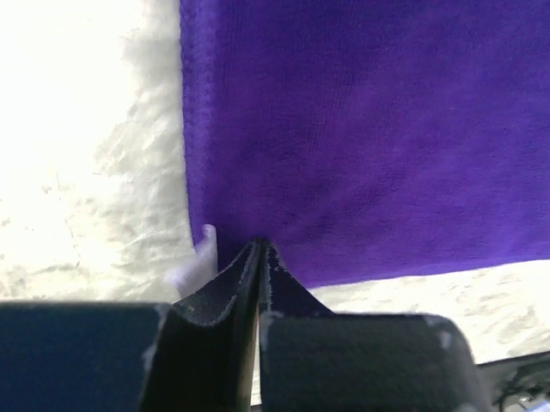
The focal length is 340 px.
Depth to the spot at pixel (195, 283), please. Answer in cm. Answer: 15.0
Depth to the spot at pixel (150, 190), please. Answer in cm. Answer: 12.3
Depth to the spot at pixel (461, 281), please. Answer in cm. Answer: 22.1
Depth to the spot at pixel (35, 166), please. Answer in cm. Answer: 10.8
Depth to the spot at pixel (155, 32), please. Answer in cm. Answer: 9.6
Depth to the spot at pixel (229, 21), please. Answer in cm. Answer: 9.6
